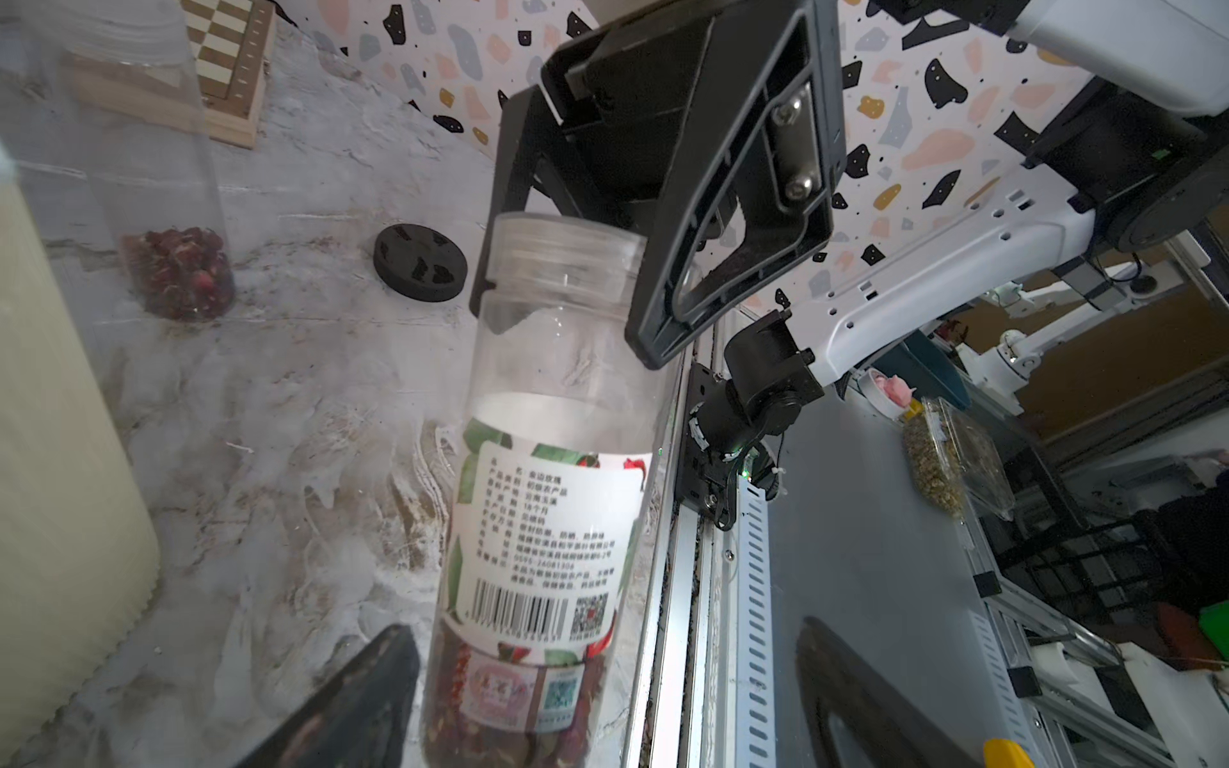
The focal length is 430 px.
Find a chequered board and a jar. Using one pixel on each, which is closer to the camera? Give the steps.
Chequered board: at (224, 49), depth ≈ 42.4 cm
Jar: at (565, 404), depth ≈ 11.7 cm
Comparison: 11.7 < 42.4
Closer to the camera: jar
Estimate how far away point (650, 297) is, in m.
0.108
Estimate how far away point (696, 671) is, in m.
0.348
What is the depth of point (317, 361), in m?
0.337
